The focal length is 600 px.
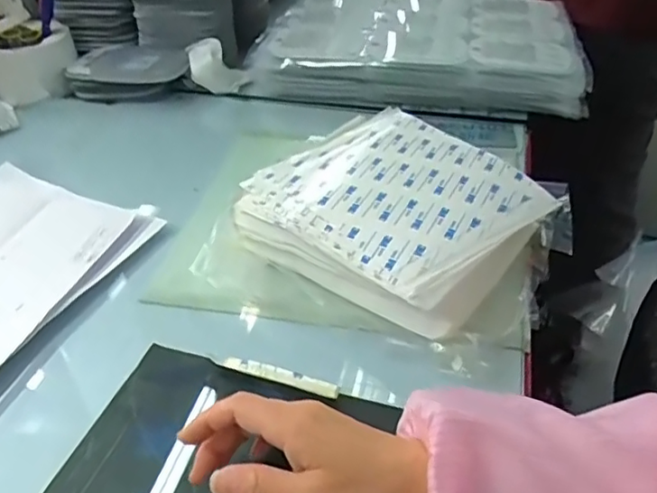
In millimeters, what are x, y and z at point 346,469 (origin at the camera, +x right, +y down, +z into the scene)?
(9, 117, 315)

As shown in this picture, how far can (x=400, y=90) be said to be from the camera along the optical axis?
0.785 metres

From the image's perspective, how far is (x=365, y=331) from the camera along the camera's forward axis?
467 mm

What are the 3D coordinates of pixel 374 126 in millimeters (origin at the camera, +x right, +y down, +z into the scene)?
(47, -121, 607)

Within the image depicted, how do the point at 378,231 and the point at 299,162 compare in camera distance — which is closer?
the point at 378,231

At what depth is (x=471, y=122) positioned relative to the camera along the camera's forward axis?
74.5 cm

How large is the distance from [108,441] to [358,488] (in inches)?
7.51

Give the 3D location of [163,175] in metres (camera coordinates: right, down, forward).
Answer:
(-0.239, -0.103, 0.876)

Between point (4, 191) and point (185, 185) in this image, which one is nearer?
point (4, 191)

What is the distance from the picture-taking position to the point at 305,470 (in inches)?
12.64

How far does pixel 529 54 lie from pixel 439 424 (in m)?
0.610

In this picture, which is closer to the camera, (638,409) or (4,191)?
(638,409)

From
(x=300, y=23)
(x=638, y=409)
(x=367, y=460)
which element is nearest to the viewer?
(x=367, y=460)

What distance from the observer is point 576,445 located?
0.339 metres

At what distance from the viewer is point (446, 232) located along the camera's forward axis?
0.472 metres

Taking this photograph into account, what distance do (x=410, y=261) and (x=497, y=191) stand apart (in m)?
0.126

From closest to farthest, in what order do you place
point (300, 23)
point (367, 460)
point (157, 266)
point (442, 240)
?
point (367, 460) < point (442, 240) < point (157, 266) < point (300, 23)

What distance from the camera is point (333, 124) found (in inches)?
31.33

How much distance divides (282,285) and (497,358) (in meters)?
0.178

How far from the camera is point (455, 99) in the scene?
75.8 centimetres

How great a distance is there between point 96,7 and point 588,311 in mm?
1052

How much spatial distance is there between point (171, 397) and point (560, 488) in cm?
26.6

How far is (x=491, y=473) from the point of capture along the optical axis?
31.1cm
